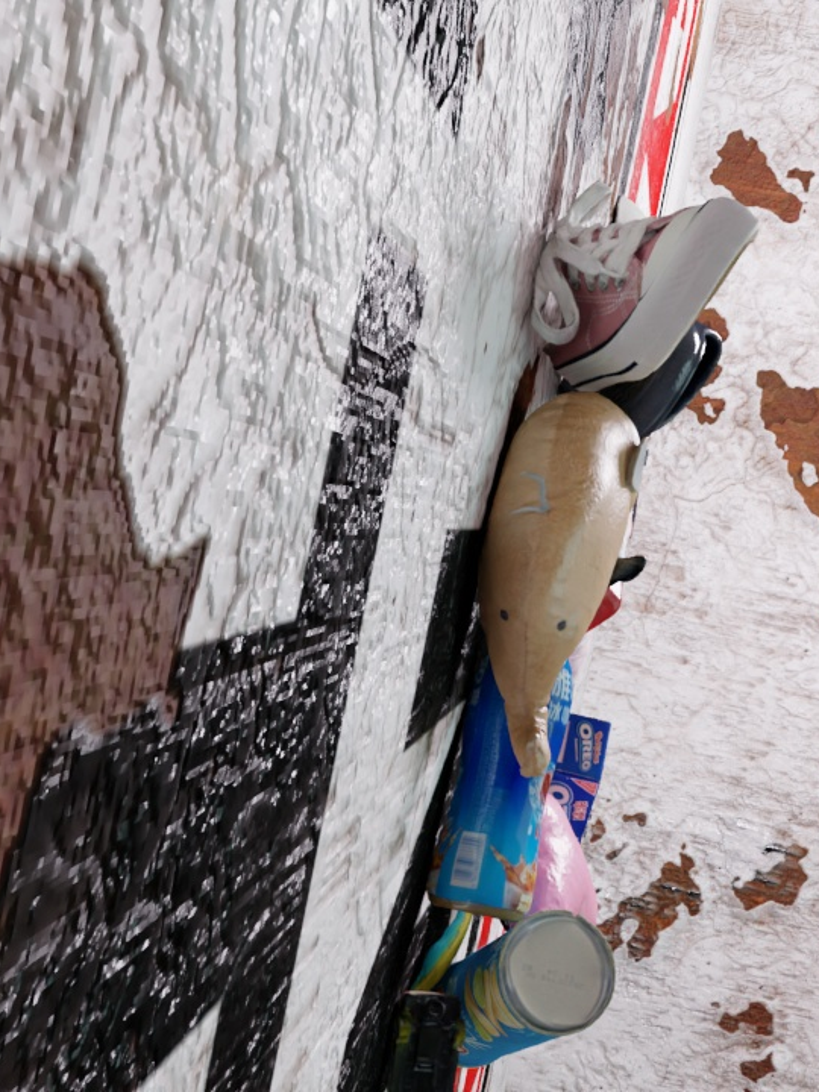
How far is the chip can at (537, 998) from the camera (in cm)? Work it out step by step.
Opposite edges: (442, 992), (602, 935)
Physical size across the view ≈ 10.6 cm
Size in pixels = sqrt((602 - 442)^2 + (992 - 935)^2) = 170 px
Focal length ≈ 1390 px
Depth = focal length * physical size / size in pixels = 1390 * 10.6 / 170 = 86.7 cm
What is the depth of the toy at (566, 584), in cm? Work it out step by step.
Opposite edges: (607, 398), (517, 763)
Physical size across the view ≈ 21.4 cm
Size in pixels = sqrt((607 - 517)^2 + (763 - 398)^2) = 376 px
Depth = focal length * physical size / size in pixels = 1390 * 21.4 / 376 = 79.1 cm
